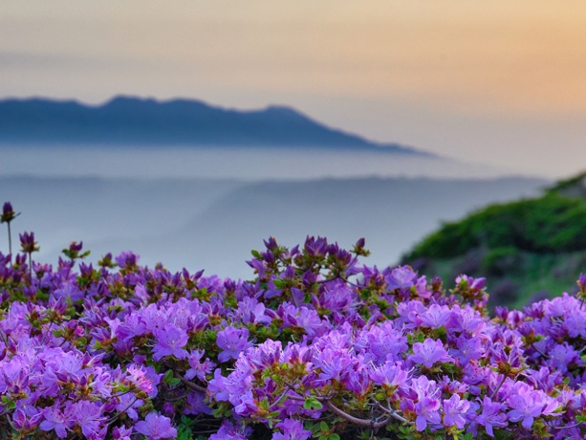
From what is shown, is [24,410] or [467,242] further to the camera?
[467,242]

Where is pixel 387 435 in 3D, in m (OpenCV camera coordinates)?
(0.33, 0.74, 3.30)

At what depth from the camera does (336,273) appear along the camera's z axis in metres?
4.09

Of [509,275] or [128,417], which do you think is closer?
[128,417]

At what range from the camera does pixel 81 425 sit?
3047mm

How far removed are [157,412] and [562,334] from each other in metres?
1.99

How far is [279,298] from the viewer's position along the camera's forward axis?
4.08 meters

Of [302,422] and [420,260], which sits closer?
[302,422]

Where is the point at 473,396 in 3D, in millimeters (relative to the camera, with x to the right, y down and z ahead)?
(650, 634, 3433)

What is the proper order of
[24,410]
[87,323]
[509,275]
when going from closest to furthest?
[24,410] < [87,323] < [509,275]

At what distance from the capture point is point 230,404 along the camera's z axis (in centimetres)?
336

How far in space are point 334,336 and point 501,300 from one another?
14.3 metres

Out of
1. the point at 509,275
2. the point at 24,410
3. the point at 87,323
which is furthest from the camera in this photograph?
the point at 509,275

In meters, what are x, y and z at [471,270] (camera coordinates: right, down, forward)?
(3.51, 0.99, 18.67)

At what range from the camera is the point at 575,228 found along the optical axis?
1894 cm

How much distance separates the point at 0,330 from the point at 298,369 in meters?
1.34

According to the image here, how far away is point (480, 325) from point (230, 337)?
0.97m

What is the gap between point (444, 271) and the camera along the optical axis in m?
19.6

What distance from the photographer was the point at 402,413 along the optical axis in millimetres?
3109

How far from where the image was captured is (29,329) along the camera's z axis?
3867mm

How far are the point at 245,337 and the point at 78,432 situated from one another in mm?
715

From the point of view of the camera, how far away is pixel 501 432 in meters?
3.38

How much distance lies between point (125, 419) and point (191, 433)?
0.27m
